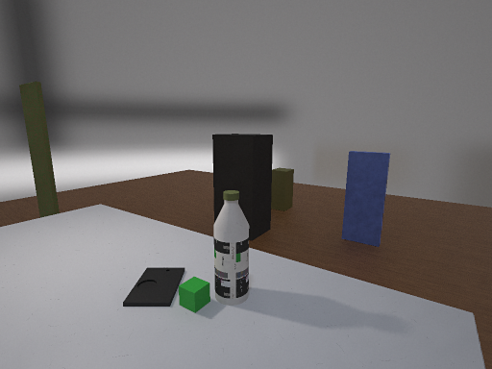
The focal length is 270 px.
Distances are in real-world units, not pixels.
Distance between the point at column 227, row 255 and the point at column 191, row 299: 10.3cm
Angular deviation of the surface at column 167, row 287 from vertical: 90 degrees
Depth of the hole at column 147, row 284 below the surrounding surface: 0.4cm
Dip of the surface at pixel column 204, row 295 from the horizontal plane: 90 degrees
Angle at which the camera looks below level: 12 degrees
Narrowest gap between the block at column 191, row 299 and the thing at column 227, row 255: 1.3cm
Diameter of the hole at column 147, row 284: 3.9cm
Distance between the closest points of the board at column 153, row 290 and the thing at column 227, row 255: 8.2cm
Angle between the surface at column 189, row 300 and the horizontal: 90 degrees
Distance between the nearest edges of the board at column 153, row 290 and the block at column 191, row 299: 1.7cm
